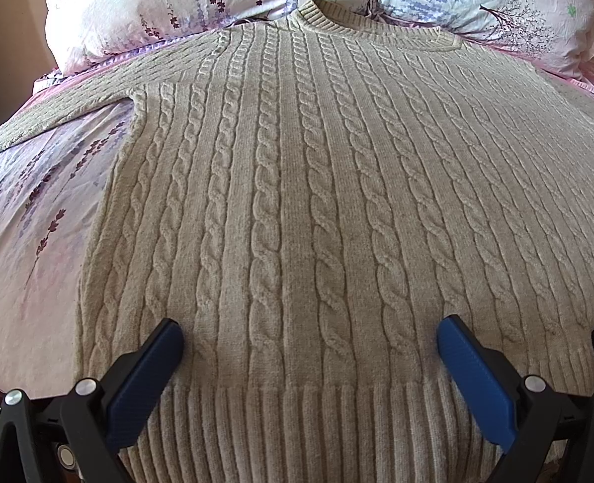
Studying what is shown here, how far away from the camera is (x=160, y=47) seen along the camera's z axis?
34.7cm

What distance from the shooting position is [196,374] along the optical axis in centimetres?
10.2

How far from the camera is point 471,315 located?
0.360ft

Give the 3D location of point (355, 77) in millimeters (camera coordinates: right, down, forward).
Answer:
(48, -138, 228)

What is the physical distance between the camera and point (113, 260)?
0.433 feet

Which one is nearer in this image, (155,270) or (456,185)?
(155,270)

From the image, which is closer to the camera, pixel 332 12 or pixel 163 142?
pixel 163 142

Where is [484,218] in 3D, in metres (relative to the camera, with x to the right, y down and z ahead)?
(0.098, -0.012, 0.138)

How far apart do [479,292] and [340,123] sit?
13.2 centimetres

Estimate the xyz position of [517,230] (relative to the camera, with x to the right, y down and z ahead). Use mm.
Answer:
(118, -6, 134)

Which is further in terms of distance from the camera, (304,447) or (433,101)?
(433,101)

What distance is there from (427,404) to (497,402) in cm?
3.7

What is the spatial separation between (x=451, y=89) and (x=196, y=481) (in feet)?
1.032

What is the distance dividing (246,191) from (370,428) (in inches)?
4.65

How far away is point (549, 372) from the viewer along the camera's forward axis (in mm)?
90

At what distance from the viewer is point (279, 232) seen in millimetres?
134

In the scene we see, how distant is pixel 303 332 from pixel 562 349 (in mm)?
122

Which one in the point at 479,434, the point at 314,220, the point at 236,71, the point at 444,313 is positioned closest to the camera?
the point at 479,434

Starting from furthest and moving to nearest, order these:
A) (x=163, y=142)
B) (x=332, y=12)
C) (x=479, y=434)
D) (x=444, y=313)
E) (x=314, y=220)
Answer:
(x=332, y=12), (x=163, y=142), (x=314, y=220), (x=444, y=313), (x=479, y=434)

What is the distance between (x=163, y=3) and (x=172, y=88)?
202 mm

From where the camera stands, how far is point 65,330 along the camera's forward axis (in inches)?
4.70

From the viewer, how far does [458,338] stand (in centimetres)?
8.9

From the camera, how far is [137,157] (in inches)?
6.87
